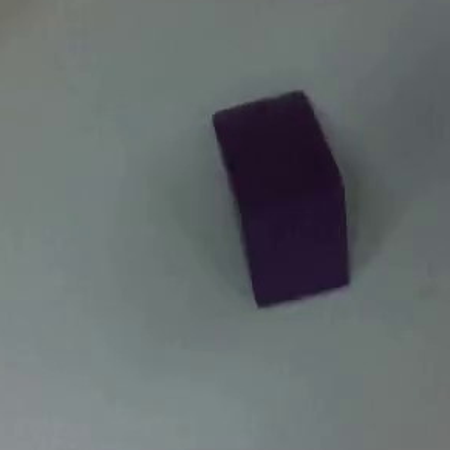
Q: How much jaw opening does the block located at [282, 195] require (inches)? Tell me briefly.
A: 1.1 in
Q: For this image, determine the depth of the block located at [282, 195]. (Unit: inches) Tell me briefly.
A: Roughly 9.8 in.
Q: Tell me the actual length of the block located at [282, 195]. (Unit: inches) Tell me briefly.
A: Roughly 2.4 in.
